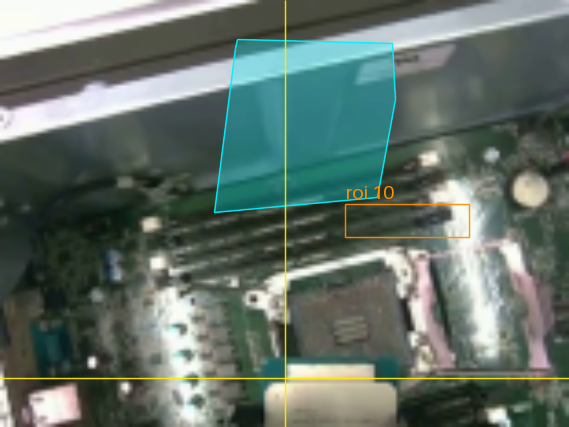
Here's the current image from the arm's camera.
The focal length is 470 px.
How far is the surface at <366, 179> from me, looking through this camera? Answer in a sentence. Looking through the camera, the surface at <366, 179> is about 257 millimetres away.
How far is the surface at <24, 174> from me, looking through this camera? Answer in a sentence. The camera sees the surface at <24, 174> at a depth of 169 millimetres.
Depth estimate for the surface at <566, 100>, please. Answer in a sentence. Relative to the camera, the surface at <566, 100> sits at a depth of 248 millimetres.
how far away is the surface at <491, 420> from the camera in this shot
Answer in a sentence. By my estimate, the surface at <491, 420> is 228 millimetres from the camera.
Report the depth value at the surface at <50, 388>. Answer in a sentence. The distance from the camera to the surface at <50, 388> is 224 millimetres.
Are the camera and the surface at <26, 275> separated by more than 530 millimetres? Nope
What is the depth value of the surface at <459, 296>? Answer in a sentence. Seen from the camera, the surface at <459, 296> lies at a depth of 252 millimetres.
